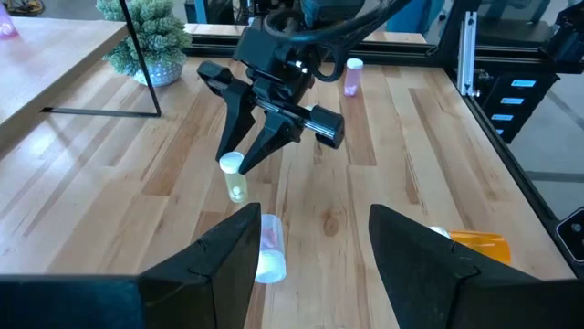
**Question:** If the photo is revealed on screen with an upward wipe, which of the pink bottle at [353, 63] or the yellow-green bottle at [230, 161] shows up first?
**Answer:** The yellow-green bottle.

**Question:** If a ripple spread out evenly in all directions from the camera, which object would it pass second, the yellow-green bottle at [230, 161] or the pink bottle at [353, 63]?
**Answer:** The pink bottle.

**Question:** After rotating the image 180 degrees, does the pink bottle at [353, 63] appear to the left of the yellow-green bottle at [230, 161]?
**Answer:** Yes.

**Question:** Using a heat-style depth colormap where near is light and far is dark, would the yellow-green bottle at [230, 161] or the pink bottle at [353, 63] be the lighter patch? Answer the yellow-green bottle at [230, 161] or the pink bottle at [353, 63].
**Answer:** The yellow-green bottle.

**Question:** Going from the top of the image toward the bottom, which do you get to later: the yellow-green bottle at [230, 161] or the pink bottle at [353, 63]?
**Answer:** The yellow-green bottle.

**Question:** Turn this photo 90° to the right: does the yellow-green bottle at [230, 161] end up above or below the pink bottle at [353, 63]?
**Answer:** Above.

